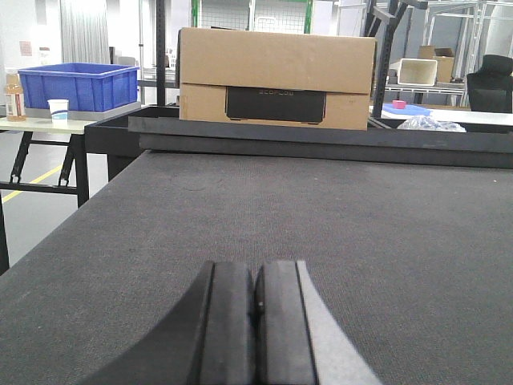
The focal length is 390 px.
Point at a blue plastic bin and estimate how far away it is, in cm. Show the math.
Position in the image: (93, 87)
Opposite edges: (22, 83), (136, 89)
Span in the image = sqrt((136 - 22)**2 + (89 - 83)**2) = 114 px
True span ~ 44.0 cm
Distance from the camera = focal length * true span / span in the image = 390 * 44.0 / 114 = 150.5 cm
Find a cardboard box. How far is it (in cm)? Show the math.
Position in the image: (241, 76)
Opposite edges: (180, 73), (370, 84)
Span in the image = sqrt((370 - 180)**2 + (84 - 73)**2) = 190 px
True span ~ 44.3 cm
Distance from the camera = focal length * true span / span in the image = 390 * 44.3 / 190 = 90.9 cm
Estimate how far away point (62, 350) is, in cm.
32.1
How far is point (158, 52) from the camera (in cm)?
181.3
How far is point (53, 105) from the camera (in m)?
1.360
